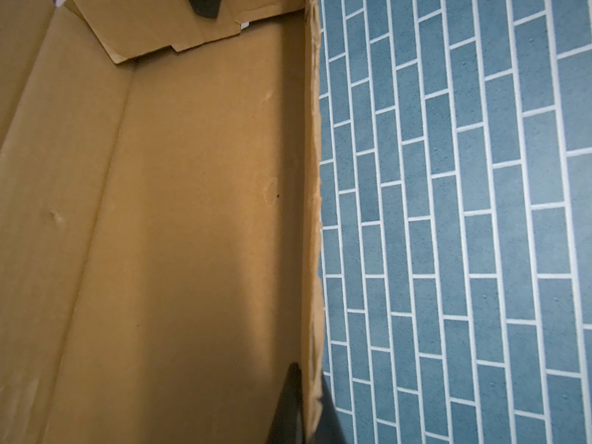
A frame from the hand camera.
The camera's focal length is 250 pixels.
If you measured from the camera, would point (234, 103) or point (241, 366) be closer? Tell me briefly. Going with point (241, 366).
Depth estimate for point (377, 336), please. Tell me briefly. Roughly 45.7 cm from the viewpoint.
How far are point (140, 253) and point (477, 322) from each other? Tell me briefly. Somewhere around 46.0 cm.
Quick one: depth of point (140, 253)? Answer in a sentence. I'd say 16.1 cm.
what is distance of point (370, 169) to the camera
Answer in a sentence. It's 47.2 cm away.
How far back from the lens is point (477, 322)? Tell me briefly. Roughly 38.2 cm from the viewpoint.
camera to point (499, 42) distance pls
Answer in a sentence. The depth is 38.1 cm.
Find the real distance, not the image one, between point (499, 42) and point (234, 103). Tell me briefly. Looks like 44.6 cm.
